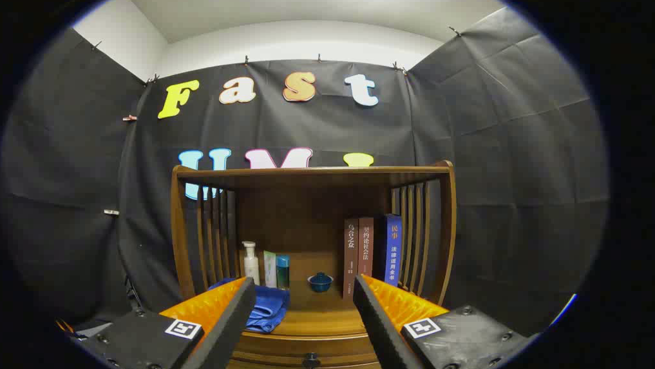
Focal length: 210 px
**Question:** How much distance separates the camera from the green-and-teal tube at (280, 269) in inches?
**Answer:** 21.3

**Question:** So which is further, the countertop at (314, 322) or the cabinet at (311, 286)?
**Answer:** cabinet

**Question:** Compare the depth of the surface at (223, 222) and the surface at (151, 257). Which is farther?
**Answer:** surface at (151, 257)

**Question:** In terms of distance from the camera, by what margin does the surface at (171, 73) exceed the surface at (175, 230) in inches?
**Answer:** 29.9

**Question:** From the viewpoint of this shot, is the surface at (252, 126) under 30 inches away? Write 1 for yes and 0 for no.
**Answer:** 0

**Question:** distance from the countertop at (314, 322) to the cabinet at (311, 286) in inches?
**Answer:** 6.9

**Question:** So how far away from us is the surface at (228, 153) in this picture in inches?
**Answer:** 39.1

